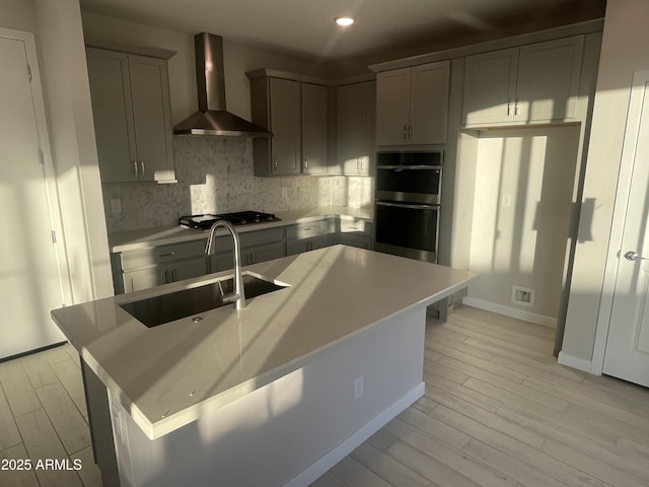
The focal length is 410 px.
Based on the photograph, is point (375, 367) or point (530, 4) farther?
point (530, 4)

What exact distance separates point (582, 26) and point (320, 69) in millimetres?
2971

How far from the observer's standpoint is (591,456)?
2.17 meters

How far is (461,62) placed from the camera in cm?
352

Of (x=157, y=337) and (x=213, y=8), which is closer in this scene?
(x=157, y=337)

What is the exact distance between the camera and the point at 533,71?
3.14 metres

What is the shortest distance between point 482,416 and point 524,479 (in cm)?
50

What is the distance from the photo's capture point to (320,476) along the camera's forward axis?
2.02 m

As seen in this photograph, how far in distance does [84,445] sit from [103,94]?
245cm

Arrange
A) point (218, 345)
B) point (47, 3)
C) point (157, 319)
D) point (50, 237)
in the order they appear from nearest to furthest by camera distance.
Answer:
1. point (218, 345)
2. point (157, 319)
3. point (47, 3)
4. point (50, 237)

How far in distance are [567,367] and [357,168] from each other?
282 cm

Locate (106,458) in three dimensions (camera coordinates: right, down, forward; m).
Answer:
(-0.89, 0.88, 1.68)

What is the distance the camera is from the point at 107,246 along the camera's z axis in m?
2.93

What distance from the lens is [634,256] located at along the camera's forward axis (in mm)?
2682

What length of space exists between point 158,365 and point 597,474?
7.10 ft

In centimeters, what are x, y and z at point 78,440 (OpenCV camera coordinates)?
(-137, 110, 229)

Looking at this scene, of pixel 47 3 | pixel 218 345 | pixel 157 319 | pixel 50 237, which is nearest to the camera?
pixel 218 345

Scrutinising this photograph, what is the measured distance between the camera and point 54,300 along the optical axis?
3400 millimetres

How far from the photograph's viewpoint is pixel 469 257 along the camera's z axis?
4.22m

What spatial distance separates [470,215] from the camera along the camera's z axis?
163 inches

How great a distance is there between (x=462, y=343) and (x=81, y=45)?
355 cm

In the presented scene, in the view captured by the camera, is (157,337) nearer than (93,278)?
Yes

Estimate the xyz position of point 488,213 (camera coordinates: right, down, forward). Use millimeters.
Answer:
(1645, -300, 4133)
